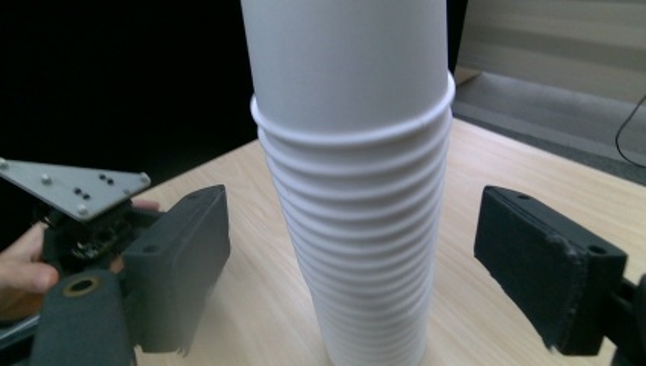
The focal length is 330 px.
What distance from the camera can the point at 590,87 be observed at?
4.483 ft

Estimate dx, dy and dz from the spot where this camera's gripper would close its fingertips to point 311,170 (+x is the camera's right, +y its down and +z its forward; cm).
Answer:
(-1.3, -1.1, 1.9)

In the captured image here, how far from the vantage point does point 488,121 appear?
6.016ft

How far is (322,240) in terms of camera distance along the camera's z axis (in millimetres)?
160

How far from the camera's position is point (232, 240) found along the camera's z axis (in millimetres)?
410

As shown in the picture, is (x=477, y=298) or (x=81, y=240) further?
(x=477, y=298)

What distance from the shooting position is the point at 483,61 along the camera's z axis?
5.488 feet

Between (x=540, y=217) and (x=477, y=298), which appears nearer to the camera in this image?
(x=540, y=217)

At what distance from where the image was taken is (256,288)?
1.145ft

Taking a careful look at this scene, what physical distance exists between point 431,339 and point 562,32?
62.72 inches

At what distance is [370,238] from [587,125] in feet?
6.453

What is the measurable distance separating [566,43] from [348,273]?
1.684 m

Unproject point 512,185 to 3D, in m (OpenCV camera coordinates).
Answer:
(0.240, 0.004, 0.416)

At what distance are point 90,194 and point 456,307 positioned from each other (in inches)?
12.51

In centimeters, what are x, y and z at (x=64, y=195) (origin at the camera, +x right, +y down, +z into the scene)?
(-18.3, 1.0, 23.3)

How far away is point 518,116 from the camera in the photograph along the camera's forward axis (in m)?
1.801

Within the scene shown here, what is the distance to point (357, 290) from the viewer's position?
179mm

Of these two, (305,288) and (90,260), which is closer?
(90,260)

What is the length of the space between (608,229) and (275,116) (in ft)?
1.286

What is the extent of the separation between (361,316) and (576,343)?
137 mm

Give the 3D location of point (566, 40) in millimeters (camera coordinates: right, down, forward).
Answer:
(1012, -590, 1365)

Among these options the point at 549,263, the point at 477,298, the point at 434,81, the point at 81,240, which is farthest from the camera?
the point at 477,298

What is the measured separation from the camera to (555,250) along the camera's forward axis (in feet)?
0.235

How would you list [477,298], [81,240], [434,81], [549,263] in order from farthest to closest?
[477,298]
[81,240]
[434,81]
[549,263]

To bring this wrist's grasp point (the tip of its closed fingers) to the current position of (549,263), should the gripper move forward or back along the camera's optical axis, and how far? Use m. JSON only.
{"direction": "back", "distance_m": 0.039}

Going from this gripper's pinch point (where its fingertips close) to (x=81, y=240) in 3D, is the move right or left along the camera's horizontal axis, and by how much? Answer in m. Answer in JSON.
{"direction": "left", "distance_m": 0.197}

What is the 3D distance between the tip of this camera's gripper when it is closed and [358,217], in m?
0.032
